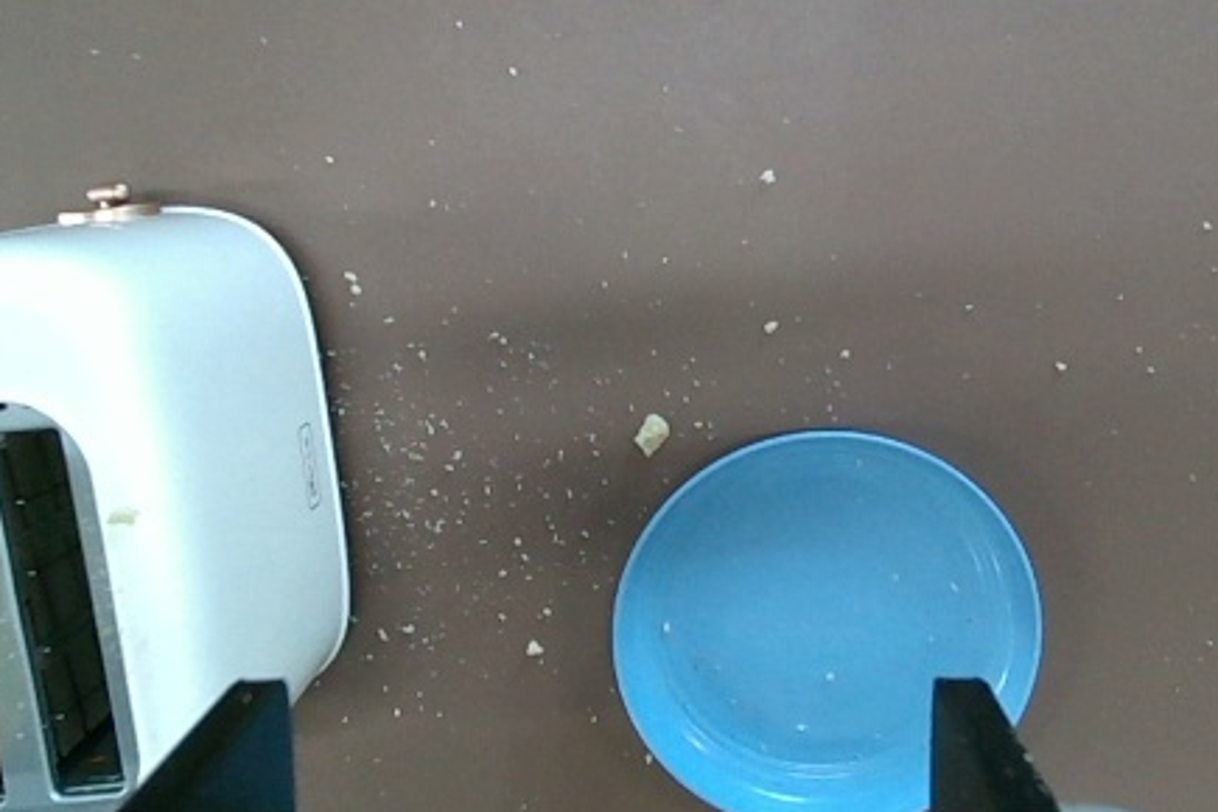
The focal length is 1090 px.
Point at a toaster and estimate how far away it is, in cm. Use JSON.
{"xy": [105, 371], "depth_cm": 34.8}
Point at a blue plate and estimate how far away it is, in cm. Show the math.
Pixel: (827, 572)
Endpoints: (673, 774), (972, 484)
Size in pixels = √((972 − 673)² + (774 − 484)²) = 417 px
True size ≈ 19.7 cm
Depth = focal length × true size ÷ size in pixels = 1090 × 19.7 ÷ 417 = 51.5 cm
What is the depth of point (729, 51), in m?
0.49
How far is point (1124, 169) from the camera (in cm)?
49.5
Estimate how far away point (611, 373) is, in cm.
51.0
